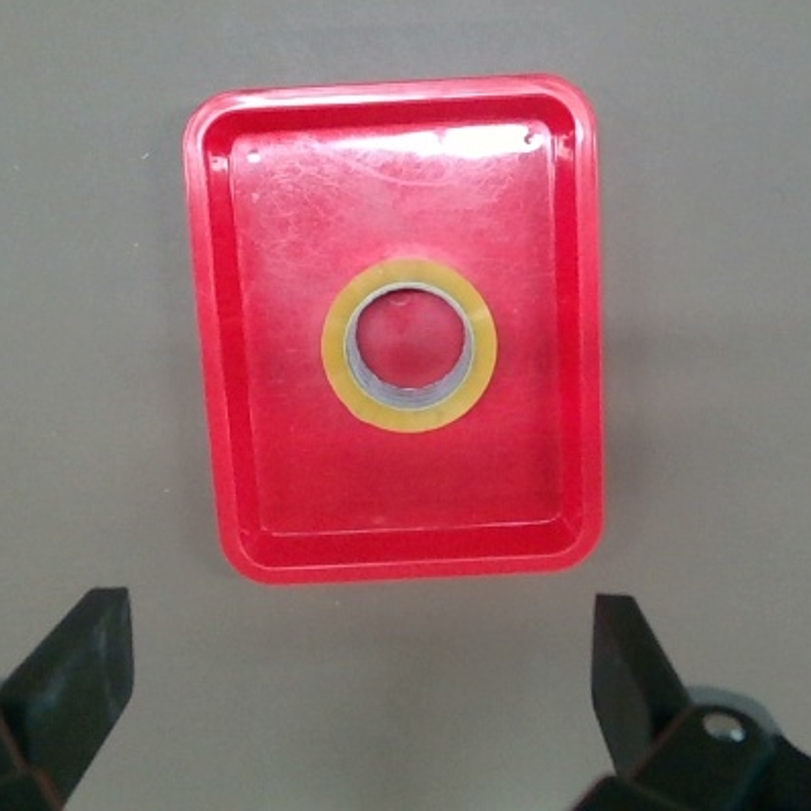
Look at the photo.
Q1. distance from fingertips to the tape located at x=379, y=403? Tell me briefly.
A1. Estimated at 34.0 centimetres.

Q2. How far is it, along the gripper's heading, from the fingertips to the red tray located at x=397, y=232? Tell me briefly.
A2. Something like 38.4 centimetres.

